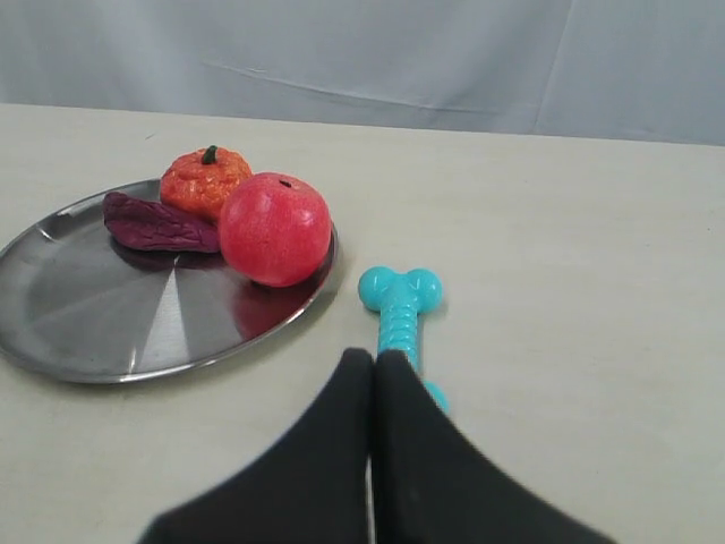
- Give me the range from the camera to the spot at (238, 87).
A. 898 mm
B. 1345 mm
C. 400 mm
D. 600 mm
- A. 898 mm
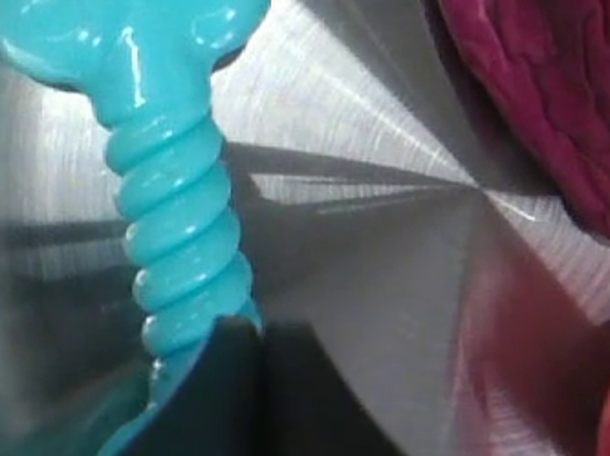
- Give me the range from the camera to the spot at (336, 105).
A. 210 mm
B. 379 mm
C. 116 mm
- A. 210 mm
